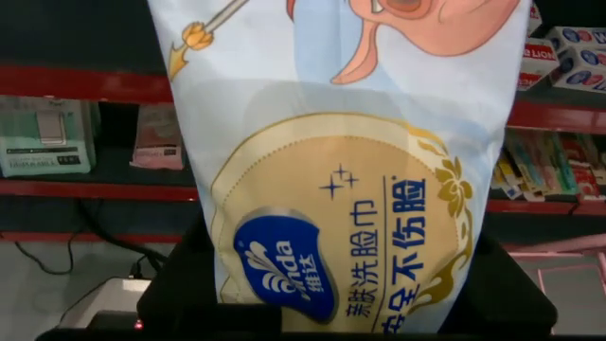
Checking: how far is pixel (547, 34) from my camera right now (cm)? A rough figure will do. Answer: 44 centimetres
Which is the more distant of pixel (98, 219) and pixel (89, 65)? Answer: pixel (98, 219)
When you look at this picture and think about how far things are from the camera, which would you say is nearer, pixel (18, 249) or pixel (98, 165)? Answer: pixel (98, 165)
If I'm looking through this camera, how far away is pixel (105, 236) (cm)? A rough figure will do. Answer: 105 centimetres
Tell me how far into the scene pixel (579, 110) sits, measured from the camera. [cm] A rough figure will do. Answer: 43 centimetres
